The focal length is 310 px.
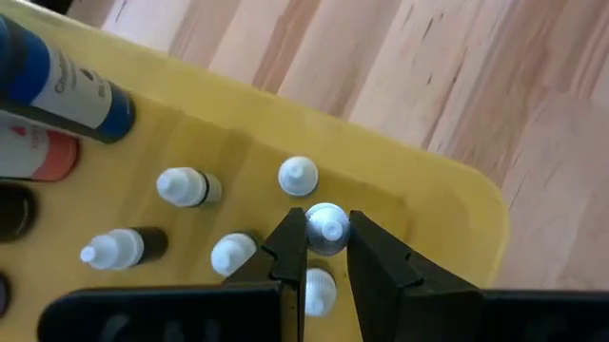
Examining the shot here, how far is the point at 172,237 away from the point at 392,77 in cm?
15.2

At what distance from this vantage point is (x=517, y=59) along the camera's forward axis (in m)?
0.174

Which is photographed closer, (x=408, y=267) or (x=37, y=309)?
(x=408, y=267)

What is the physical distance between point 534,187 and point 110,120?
22.5cm

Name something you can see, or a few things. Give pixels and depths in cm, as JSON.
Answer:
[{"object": "bottle", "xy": [327, 228], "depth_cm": 9.4}]

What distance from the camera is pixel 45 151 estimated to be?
0.149 m

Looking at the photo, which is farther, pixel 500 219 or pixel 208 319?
pixel 500 219

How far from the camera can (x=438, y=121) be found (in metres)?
0.171

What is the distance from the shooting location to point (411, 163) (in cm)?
16.8

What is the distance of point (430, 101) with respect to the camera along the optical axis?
0.567 ft

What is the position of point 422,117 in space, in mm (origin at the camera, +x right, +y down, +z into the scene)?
(64, -32, 172)

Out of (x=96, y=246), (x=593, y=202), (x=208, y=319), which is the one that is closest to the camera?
(x=208, y=319)

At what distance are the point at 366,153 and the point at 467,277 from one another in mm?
84

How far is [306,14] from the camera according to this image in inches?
7.15

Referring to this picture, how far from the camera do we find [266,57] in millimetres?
179

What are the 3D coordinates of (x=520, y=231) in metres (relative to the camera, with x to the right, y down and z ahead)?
(0.113, 0.031, 0.162)

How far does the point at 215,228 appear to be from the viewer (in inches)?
6.60

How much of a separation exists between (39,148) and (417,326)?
179 millimetres
